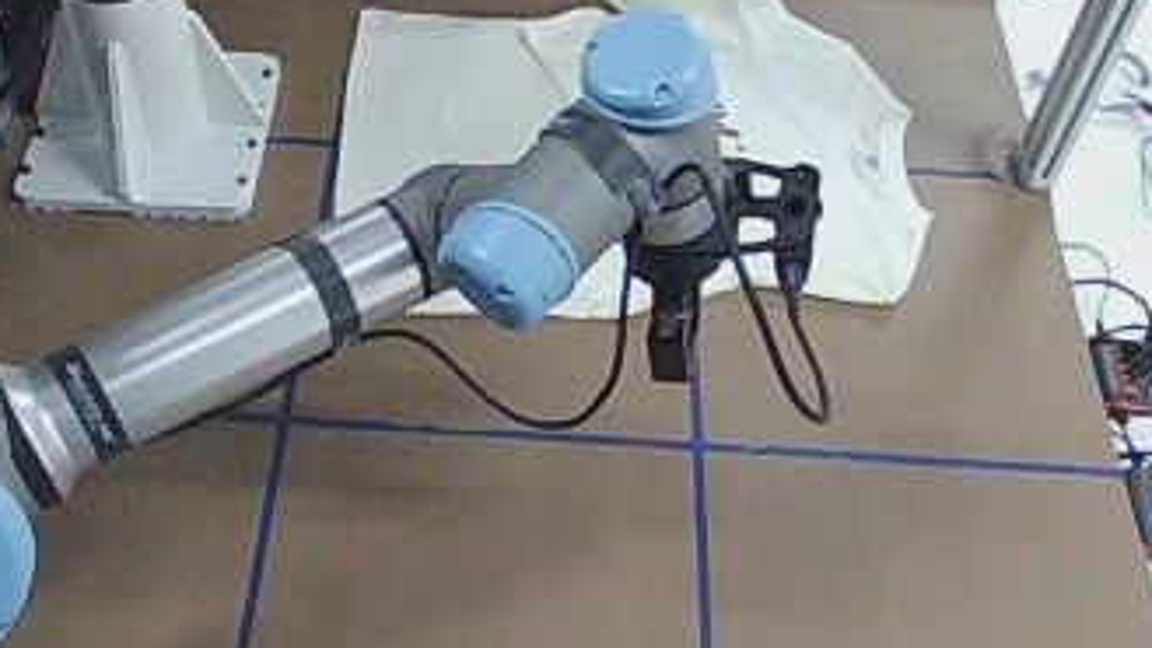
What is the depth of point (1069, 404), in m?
1.26
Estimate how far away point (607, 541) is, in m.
1.17
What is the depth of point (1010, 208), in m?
1.41
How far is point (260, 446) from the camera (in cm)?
123.3
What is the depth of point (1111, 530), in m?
1.18
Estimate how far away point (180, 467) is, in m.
1.22
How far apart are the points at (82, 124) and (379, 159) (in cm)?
33.9
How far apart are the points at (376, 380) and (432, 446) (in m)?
0.10
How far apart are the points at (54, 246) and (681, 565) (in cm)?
74.6
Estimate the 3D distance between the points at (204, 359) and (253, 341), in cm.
3.2
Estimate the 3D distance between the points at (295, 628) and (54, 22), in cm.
71.8
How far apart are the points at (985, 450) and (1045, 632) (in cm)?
19.5
